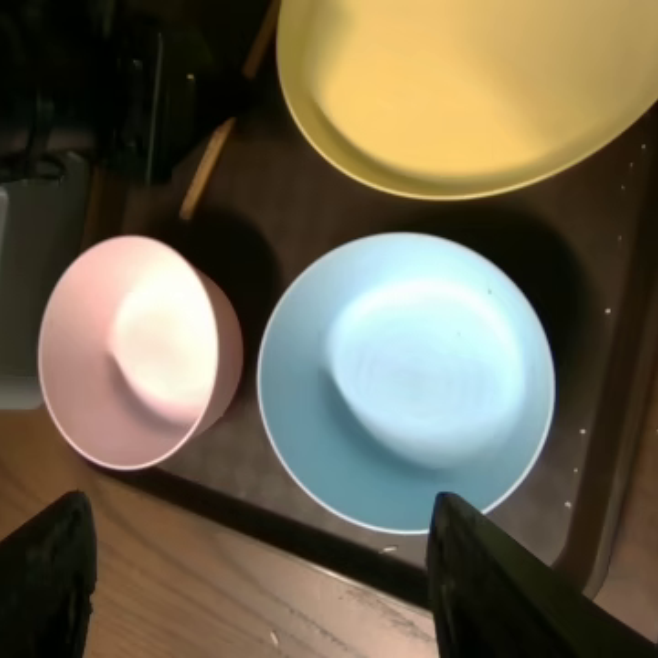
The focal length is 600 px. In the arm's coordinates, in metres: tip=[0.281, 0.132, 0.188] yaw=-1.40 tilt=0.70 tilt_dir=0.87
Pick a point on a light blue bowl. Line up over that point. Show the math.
Light blue bowl: pixel (408, 375)
Spot straight below the gripper: (462, 439)
Gap right in the image ≈ -0.024 m
Gap up in the image ≈ 0.029 m
Image right, in the arm's axes = (cos(yaw), sin(yaw)) = (cos(-1.40), sin(-1.40)) = (0.170, -0.985)
Image up, in the arm's axes = (-sin(yaw), cos(yaw)) = (0.985, 0.170)
Move = gap right × image right + gap up × image up = -0.024 × (0.170, -0.985) + 0.029 × (0.985, 0.170) = (0.024, 0.029) m
Target = tip + move = (0.281, 0.132) + (0.024, 0.029) = (0.305, 0.161) m
Distance to move = √(0.024² + 0.029²) = 0.038 m
Lined up before moving (within 0.02 m)? 0.038 ≥ 0.02, so no
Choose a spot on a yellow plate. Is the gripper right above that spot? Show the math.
Yellow plate: pixel (456, 97)
Spot straight below the gripper: (462, 439)
Gap right in the image ≈ 0.002 m
Gap up in the image ≈ 0.157 m
Image right, in the arm's axes = (cos(yaw), sin(yaw)) = (cos(-1.40), sin(-1.40)) = (0.170, -0.985)
Image up, in the arm's axes = (-sin(yaw), cos(yaw)) = (0.985, 0.170)
Move = gap right × image right + gap up × image up = 0.002 × (0.170, -0.985) + 0.157 × (0.985, 0.170) = (0.155, 0.025) m
Target = tip + move = (0.281, 0.132) + (0.155, 0.025) = (0.436, 0.157) m
Distance to move = √(0.155² + 0.025²) = 0.157 m
Lined up (within 0.02 m)? 0.157 ≥ 0.02, so no
